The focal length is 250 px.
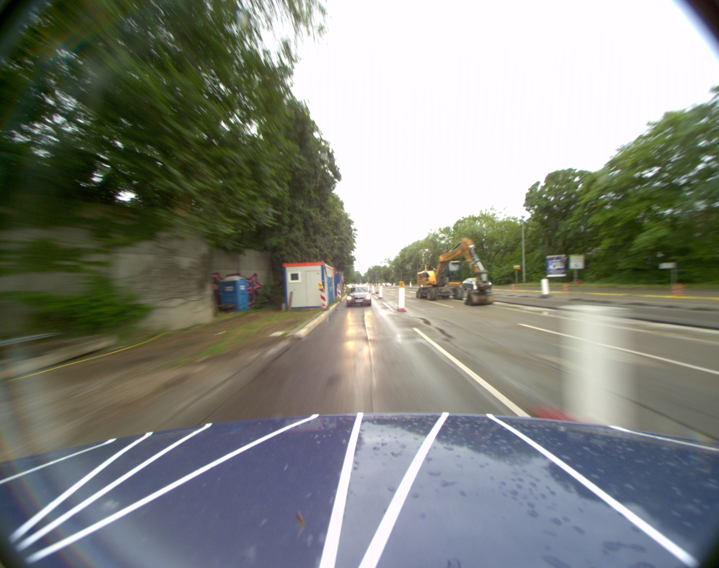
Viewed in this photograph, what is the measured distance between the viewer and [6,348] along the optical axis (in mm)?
5594

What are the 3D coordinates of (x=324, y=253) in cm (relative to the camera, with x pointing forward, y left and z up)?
(2498, 361, 331)

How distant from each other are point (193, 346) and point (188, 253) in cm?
410

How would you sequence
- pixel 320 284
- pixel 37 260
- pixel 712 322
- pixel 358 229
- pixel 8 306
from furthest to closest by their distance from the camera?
pixel 358 229, pixel 320 284, pixel 712 322, pixel 37 260, pixel 8 306

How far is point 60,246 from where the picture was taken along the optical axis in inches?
284

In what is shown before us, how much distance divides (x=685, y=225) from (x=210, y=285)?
36258mm

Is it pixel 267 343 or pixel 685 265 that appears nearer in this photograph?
pixel 267 343

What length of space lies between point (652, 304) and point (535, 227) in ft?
106

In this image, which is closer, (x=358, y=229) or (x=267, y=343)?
(x=267, y=343)

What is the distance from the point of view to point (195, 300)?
32.8 feet

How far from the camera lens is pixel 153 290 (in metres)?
8.60

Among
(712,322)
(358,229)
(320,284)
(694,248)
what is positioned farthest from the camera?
(358,229)

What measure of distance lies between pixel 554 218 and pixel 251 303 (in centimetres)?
4002

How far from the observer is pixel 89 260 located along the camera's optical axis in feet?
25.0

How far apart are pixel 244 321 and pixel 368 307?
8485 mm

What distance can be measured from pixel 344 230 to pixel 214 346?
146 ft

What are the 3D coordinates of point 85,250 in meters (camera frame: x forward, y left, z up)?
(7.57, 8.24, 1.08)

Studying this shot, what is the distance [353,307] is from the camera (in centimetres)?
1774

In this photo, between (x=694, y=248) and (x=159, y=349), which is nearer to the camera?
(x=159, y=349)

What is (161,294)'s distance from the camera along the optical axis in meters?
8.79

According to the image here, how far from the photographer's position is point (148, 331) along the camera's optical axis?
8.33 meters

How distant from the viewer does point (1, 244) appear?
636cm

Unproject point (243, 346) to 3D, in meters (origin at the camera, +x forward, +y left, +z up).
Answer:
(7.08, 3.28, -1.67)
